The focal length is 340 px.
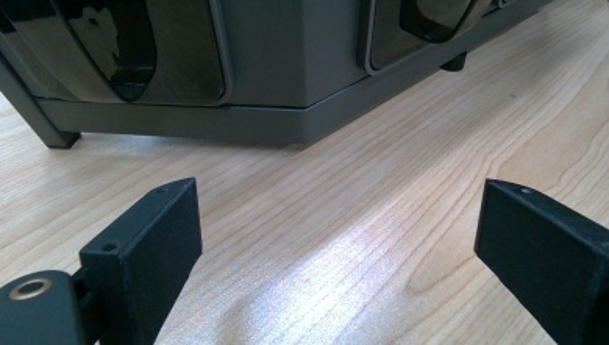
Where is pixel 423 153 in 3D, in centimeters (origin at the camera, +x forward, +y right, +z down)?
(19.7, 7.0, -1.1)

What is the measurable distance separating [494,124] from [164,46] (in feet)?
0.639

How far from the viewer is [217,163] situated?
0.199 m

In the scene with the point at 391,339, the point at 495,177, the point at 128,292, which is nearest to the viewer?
the point at 128,292

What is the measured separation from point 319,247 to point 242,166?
69 mm

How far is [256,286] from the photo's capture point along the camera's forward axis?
0.476 feet

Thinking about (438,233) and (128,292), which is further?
(438,233)

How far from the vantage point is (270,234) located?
0.163 meters

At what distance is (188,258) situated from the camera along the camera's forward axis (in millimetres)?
94

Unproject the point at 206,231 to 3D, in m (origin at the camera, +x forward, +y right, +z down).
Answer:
(0.166, -0.048, 0.029)

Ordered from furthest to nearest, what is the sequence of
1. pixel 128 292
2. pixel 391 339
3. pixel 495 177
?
pixel 495 177, pixel 391 339, pixel 128 292

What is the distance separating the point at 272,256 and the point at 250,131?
7.1 centimetres

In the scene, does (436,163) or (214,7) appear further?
(436,163)

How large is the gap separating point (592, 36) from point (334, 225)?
0.302 m

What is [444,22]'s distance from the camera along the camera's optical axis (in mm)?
178

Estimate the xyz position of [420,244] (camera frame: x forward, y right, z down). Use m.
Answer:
(0.156, 0.054, 0.033)

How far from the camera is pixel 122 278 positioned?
6.6 centimetres

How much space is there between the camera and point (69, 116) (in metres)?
0.195

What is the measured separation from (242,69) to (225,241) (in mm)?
82

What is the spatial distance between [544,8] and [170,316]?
0.420 m

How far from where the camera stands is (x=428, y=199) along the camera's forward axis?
0.174m

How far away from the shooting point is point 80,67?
12.8 centimetres

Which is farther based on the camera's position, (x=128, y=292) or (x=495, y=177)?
(x=495, y=177)
